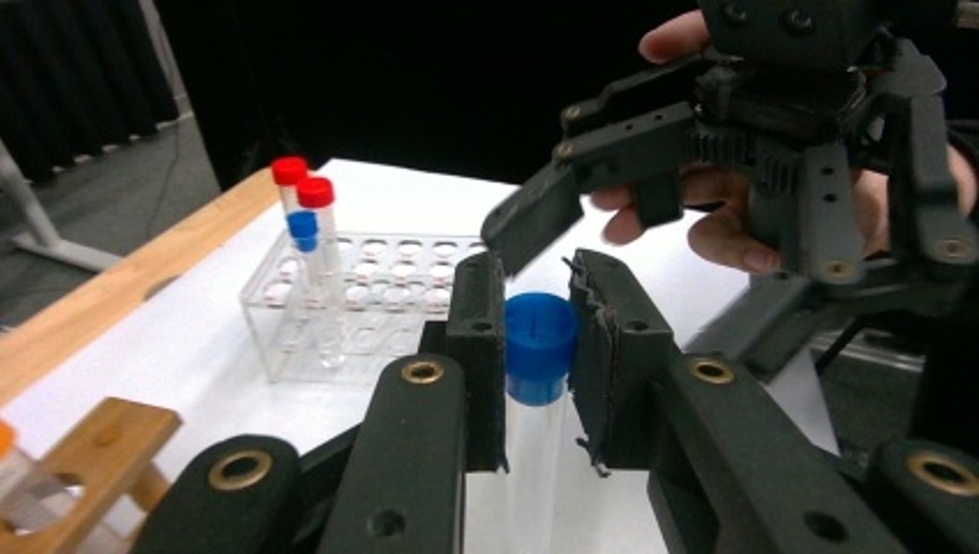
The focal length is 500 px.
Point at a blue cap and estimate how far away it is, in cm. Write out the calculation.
Location: (541, 317)
Edges: (541, 294), (541, 405)
Size in pixels = 405 - 294 = 111 px
True size ~ 2.1 cm
Depth = focal length * true size / size in pixels = 500 * 2.1 / 111 = 9.5 cm
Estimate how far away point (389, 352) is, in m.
0.322
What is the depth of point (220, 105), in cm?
133.4
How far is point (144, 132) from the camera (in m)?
2.171
